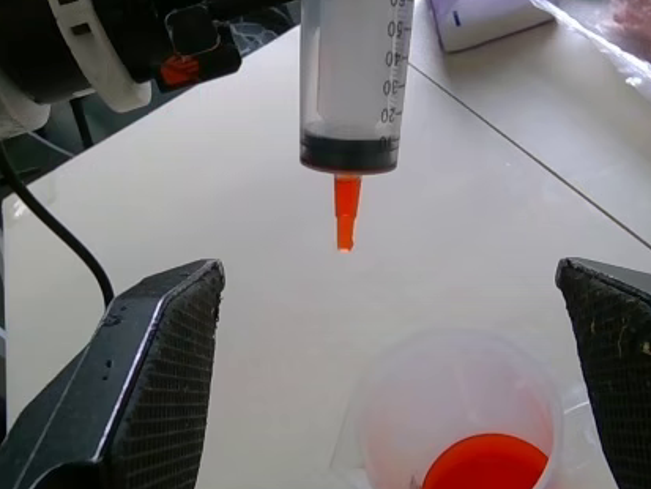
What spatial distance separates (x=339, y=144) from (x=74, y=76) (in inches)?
3.19

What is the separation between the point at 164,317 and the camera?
0.076 meters

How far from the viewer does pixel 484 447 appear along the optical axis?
0.868 ft

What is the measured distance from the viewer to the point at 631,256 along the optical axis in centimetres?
31.4

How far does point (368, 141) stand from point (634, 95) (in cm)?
26.3

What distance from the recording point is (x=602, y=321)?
0.283 ft

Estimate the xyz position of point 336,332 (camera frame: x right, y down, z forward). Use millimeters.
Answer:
(6, 49, 348)

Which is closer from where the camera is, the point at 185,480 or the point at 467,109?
the point at 185,480

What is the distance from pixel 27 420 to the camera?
6.2cm

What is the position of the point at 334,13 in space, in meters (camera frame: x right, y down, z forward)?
(0.002, -0.067, 0.178)

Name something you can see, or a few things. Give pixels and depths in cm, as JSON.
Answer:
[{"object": "little red liquid", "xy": [478, 480], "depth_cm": 25.9}]

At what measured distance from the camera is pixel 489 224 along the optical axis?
14.24 inches

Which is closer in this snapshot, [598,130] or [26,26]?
[26,26]

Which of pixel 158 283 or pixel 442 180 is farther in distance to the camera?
pixel 442 180

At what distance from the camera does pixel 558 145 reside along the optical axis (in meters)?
0.380

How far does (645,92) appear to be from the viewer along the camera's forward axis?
0.350m

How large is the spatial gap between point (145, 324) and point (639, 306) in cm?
6.0
